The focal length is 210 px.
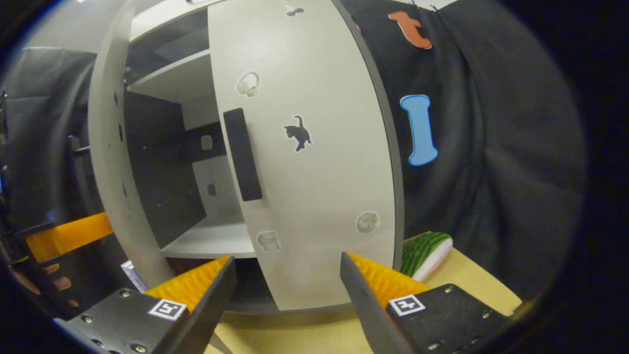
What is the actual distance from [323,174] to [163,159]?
0.408m

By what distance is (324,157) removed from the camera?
0.965ft

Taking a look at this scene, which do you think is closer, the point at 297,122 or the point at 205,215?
the point at 297,122

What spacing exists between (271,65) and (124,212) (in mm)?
388

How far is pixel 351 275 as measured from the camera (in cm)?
12.1

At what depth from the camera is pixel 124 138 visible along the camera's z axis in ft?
0.848

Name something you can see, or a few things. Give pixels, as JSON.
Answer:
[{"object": "wooden table", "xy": [316, 334]}]

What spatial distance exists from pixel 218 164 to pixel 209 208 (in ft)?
0.552

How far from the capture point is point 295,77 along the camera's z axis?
268mm

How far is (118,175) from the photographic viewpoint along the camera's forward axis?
23.2cm

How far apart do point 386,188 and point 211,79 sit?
509 millimetres

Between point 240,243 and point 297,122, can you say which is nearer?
point 297,122

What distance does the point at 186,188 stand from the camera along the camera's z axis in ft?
1.602

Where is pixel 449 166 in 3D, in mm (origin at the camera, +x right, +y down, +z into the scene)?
(553, -44, 677)

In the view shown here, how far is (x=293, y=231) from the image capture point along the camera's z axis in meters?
0.317

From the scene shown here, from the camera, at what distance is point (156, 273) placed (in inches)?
10.45

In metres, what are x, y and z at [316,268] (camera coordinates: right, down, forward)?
(0.010, 0.191, 0.336)
